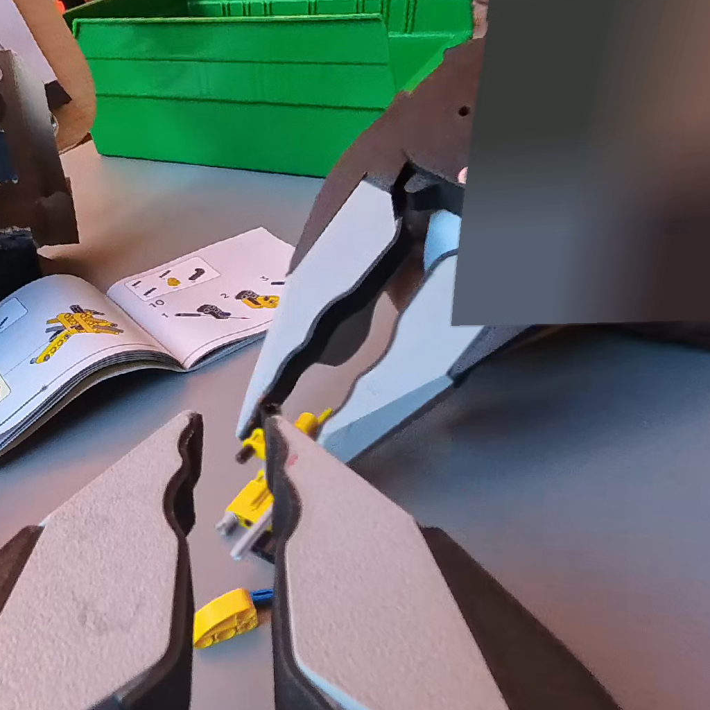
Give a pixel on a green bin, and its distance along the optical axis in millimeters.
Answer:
(240, 95), 455 millimeters

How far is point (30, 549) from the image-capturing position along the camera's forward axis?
2.99 inches

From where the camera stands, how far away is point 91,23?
1.495ft

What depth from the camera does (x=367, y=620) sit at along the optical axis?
7.4 centimetres

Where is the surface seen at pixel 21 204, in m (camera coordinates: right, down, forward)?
(-0.182, -0.081, 0.297)

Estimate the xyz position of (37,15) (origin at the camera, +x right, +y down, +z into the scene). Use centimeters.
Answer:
(-21.9, -22.5, 39.8)

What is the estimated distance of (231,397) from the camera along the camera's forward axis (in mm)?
268

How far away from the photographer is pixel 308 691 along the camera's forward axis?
2.46 inches

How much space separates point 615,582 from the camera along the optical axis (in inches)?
7.85

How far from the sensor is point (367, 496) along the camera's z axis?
0.101m

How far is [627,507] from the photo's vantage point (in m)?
0.227
